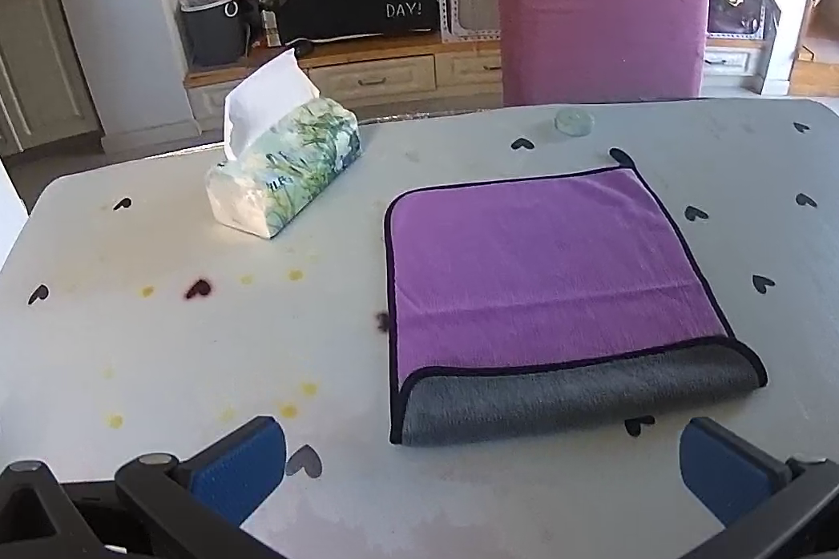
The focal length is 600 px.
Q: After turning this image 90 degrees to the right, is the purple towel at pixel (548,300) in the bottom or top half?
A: Bottom.
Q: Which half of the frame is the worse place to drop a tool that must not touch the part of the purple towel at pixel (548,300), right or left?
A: Right.
